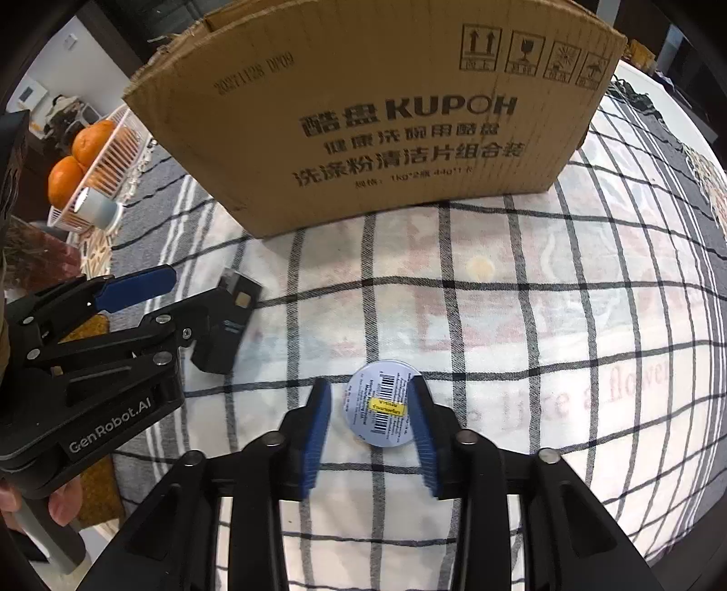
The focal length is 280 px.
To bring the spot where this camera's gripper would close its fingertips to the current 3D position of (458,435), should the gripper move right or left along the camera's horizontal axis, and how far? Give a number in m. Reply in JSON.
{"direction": "right", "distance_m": 0.027}

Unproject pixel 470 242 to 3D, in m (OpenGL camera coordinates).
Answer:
(0.070, 0.048, -0.177)

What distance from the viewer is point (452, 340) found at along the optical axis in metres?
0.17

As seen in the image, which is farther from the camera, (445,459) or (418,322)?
(418,322)

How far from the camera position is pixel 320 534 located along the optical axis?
149 millimetres

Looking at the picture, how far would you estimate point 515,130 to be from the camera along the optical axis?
0.11 meters

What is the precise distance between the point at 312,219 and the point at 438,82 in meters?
0.12

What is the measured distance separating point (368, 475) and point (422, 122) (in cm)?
19.9

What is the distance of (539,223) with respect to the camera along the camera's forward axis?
6.76 inches

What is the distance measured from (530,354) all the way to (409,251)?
10.5cm

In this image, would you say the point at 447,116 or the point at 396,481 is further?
the point at 396,481

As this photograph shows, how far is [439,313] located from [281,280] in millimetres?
110

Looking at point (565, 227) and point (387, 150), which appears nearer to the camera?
point (387, 150)

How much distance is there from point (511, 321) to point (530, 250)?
0.177 ft

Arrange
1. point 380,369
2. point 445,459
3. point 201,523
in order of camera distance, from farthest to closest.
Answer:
point 380,369
point 445,459
point 201,523

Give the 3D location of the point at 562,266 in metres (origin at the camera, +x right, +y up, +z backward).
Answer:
(0.139, 0.034, -0.163)

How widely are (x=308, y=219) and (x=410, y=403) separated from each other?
0.14 metres

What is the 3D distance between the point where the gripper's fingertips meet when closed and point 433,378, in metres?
0.05

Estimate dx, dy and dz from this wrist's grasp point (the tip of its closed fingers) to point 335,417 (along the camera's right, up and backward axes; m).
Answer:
(-0.021, -0.029, -0.037)

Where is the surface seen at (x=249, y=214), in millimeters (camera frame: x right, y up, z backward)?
(-76, 63, -160)

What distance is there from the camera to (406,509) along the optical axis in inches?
5.77

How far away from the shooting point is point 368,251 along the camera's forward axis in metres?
0.18

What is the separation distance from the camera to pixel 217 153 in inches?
4.10

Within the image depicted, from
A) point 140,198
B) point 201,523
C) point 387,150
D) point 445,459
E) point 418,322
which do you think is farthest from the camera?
point 140,198

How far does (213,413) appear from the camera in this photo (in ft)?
0.58

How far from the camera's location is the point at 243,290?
17.2 centimetres

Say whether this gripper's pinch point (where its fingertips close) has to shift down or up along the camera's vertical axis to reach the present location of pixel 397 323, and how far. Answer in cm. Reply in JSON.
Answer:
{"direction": "up", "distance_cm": 3.0}
